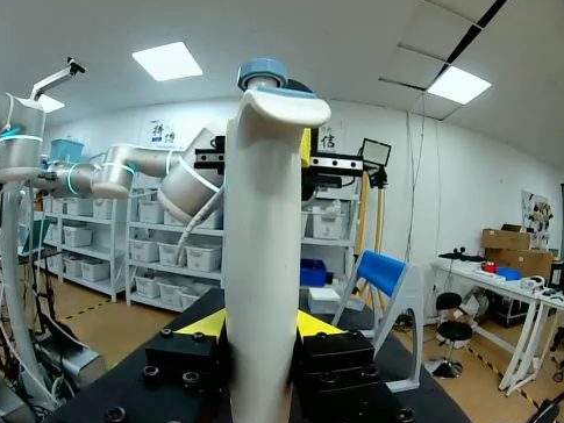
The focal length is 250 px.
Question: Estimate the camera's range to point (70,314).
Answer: 1.588m

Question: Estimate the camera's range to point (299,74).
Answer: 2.335m

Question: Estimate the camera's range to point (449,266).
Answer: 2.026m

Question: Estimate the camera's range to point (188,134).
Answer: 2.849m

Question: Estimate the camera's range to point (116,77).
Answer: 2.094m

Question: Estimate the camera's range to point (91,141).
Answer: 2.927m

